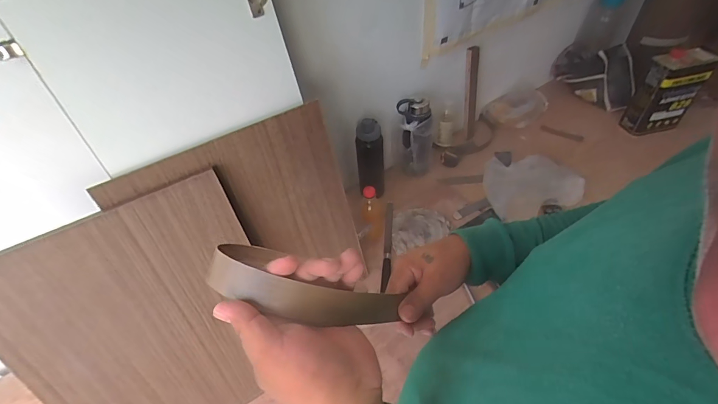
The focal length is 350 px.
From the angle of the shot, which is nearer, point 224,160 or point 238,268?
point 238,268

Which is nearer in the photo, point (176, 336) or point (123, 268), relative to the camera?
point (123, 268)

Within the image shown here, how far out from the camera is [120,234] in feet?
1.798

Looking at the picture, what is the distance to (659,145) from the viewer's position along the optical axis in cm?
114.9

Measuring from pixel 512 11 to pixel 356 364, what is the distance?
3.613ft

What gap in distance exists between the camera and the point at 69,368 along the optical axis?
56.3 centimetres

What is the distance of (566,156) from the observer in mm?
1147

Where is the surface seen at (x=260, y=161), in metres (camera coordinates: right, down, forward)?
(-0.178, -0.073, 0.639)

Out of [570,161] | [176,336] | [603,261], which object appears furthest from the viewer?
[570,161]

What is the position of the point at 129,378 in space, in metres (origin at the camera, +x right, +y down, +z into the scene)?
(-0.392, 0.301, 0.606)

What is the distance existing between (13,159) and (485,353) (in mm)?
899

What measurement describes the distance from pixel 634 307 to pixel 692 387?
46 mm

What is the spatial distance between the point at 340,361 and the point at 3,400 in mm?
957

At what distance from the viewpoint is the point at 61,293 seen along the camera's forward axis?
1.752 feet

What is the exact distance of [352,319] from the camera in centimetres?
30.2

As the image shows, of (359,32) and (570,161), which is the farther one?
(570,161)

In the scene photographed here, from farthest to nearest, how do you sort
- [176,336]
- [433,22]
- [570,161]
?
[570,161]
[433,22]
[176,336]

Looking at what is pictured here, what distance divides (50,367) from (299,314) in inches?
21.31

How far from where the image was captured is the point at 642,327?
0.166 metres

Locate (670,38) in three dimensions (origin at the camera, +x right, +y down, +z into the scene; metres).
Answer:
(1.041, -0.545, 1.182)

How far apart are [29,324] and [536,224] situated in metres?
0.728

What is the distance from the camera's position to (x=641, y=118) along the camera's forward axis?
114.8 cm

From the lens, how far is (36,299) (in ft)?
1.714
